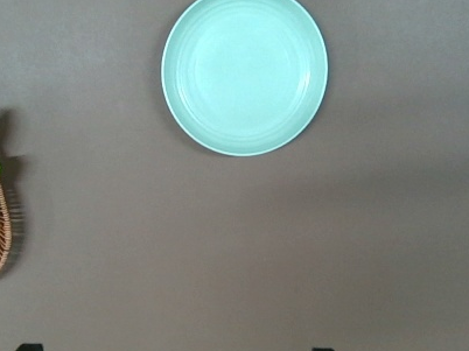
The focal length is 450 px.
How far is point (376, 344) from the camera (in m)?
0.670
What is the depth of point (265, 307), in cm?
65.1
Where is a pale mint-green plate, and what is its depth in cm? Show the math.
Position in the image: (245, 55)
Edge pixels: (184, 130), (305, 9)
Size in pixels = √((305 - 184)² + (130 - 9)²) = 171 px
Real size ≈ 19.8 cm
Distance from the camera = focal length × real size / size in pixels = 450 × 19.8 / 171 = 52.1 cm
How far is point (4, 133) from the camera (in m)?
0.581
